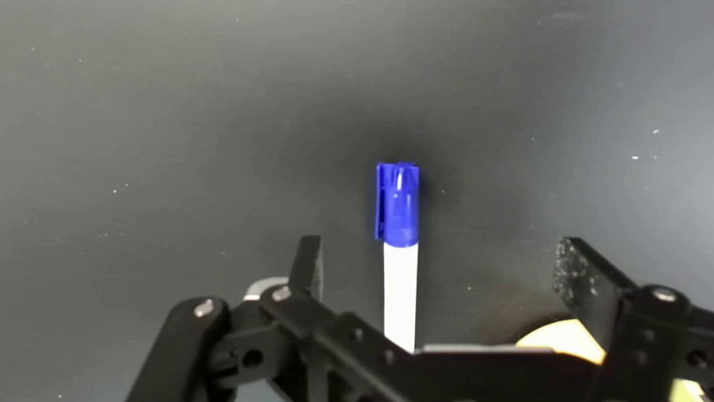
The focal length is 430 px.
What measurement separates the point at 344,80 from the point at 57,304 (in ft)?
0.655

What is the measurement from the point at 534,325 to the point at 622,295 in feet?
0.357

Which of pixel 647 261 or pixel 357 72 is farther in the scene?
pixel 647 261

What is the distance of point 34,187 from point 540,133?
242 millimetres

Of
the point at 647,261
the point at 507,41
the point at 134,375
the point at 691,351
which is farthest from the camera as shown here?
the point at 134,375

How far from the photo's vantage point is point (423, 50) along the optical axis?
0.182m

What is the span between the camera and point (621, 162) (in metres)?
0.193

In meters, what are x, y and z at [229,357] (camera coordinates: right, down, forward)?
(-0.033, 0.040, 0.111)

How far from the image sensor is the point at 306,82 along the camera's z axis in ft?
0.622

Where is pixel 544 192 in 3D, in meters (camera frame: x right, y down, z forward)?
(0.086, -0.004, 0.199)

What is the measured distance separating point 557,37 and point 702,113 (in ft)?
0.234

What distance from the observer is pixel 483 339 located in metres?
0.229

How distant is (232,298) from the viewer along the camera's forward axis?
231mm

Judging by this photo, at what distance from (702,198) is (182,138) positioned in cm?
23.8

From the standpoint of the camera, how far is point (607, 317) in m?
0.128

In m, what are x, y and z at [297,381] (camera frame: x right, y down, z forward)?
(-0.015, 0.046, 0.111)

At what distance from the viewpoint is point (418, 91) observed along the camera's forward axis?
188 mm

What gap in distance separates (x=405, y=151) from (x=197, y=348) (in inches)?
5.12

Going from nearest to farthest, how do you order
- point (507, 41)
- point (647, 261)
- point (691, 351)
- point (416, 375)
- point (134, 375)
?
1. point (416, 375)
2. point (691, 351)
3. point (507, 41)
4. point (647, 261)
5. point (134, 375)

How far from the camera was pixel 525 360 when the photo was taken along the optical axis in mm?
93

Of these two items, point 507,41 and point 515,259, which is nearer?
point 507,41

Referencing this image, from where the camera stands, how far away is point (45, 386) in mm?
263
